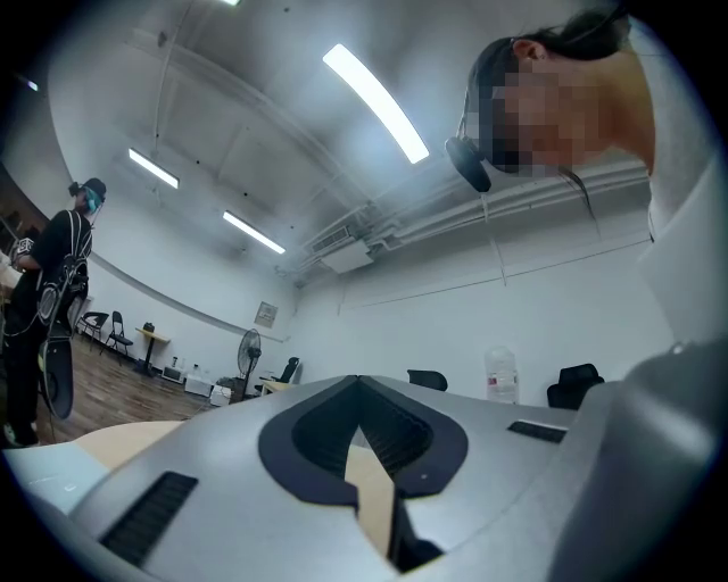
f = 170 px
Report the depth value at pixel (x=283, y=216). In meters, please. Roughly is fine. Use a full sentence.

The distance from the camera to pixel (x=283, y=216) is 3.02 meters.

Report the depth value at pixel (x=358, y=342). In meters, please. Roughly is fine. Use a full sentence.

The distance from the camera to pixel (x=358, y=342) is 2.65 meters.

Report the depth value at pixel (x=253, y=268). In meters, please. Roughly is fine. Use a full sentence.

The distance from the camera to pixel (x=253, y=268) is 3.92 meters.

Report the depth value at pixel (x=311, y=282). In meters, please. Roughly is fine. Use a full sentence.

The distance from the camera to pixel (x=311, y=282) is 4.67 meters.

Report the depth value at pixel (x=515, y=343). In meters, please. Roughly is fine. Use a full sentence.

The distance from the camera to pixel (x=515, y=343) is 1.31 meters.

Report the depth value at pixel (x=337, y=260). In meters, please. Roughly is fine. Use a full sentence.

The distance from the camera to pixel (x=337, y=260) is 3.13 meters.

